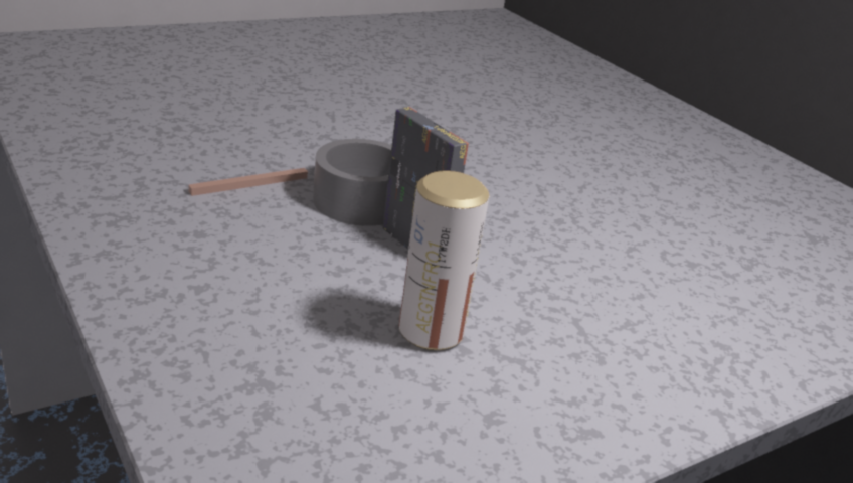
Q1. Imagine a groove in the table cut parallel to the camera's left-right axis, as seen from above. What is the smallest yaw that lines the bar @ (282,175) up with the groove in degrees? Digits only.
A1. 32

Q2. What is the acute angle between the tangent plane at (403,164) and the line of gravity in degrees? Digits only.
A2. 0

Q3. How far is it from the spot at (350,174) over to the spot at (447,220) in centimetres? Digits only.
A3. 22.3

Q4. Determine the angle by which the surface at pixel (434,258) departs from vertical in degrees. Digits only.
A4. 0

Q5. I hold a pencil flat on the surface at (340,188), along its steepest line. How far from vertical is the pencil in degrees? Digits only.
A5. 0

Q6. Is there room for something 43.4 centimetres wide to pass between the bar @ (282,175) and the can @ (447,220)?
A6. no

